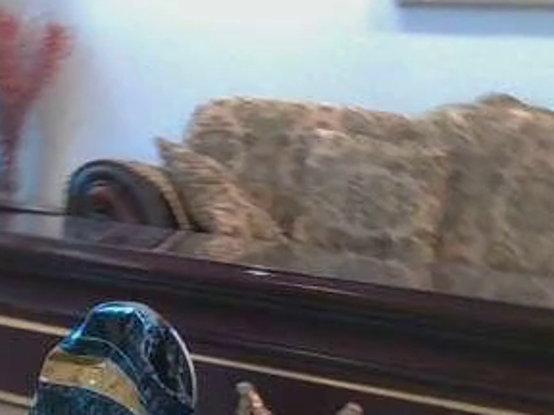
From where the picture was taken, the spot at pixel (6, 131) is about 2.97 meters away.
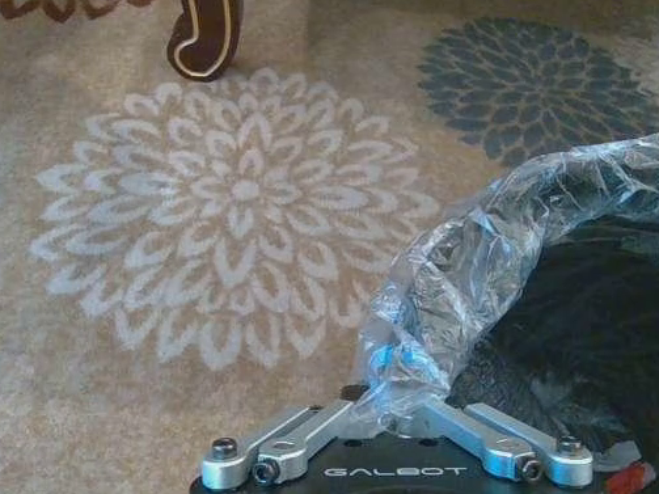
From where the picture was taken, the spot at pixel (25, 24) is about 0.75 meters away.
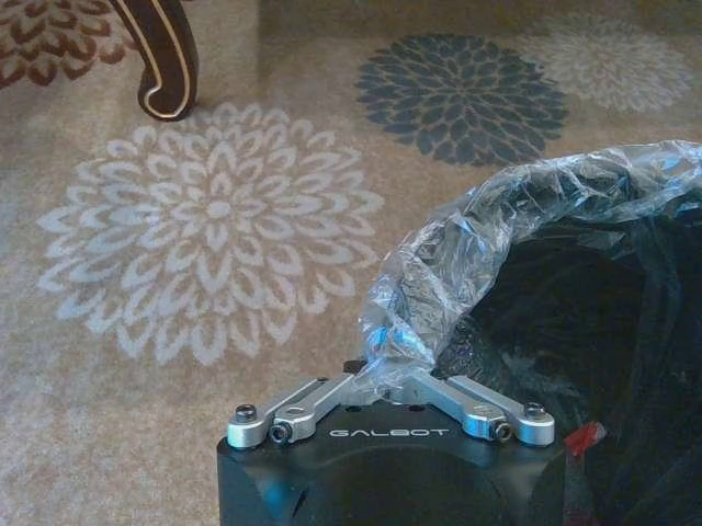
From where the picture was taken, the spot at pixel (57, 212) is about 0.58 meters away.
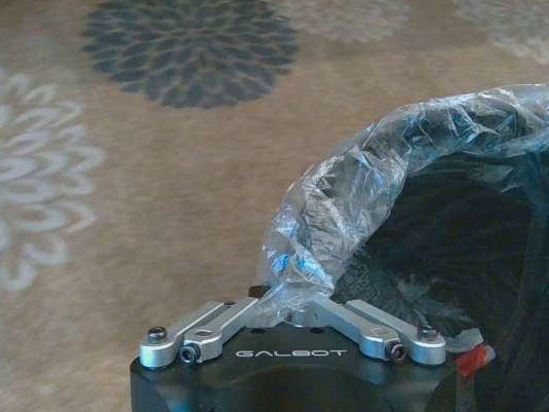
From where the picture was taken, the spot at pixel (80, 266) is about 0.46 meters away.
